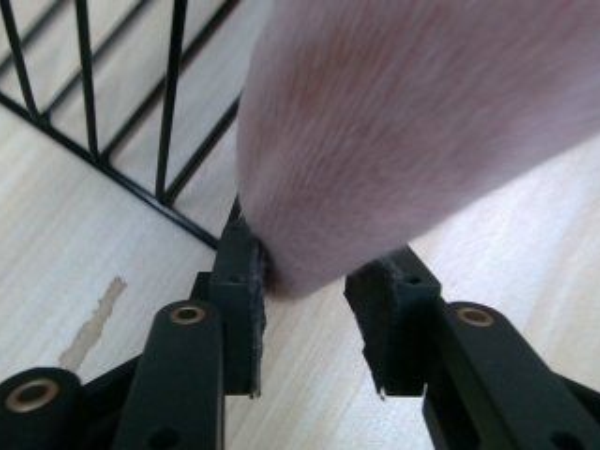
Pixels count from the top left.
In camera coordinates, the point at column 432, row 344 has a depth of 8 centimetres.
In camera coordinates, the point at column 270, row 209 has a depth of 8 centimetres.
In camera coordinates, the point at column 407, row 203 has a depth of 6 centimetres.
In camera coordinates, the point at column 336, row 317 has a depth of 16 centimetres.
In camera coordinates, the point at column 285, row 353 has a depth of 16 centimetres.
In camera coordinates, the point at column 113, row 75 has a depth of 17 centimetres.
